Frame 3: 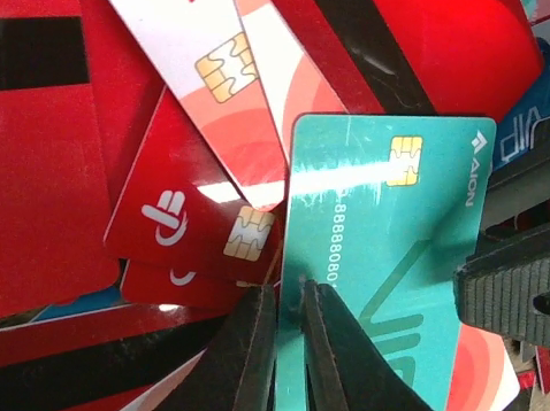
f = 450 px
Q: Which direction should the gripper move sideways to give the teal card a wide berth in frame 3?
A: left
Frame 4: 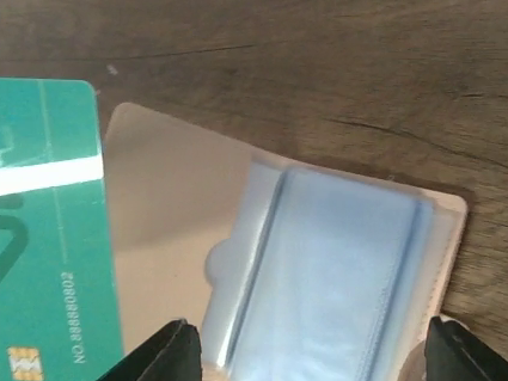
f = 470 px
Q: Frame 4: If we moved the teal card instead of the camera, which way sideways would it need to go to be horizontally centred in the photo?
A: right
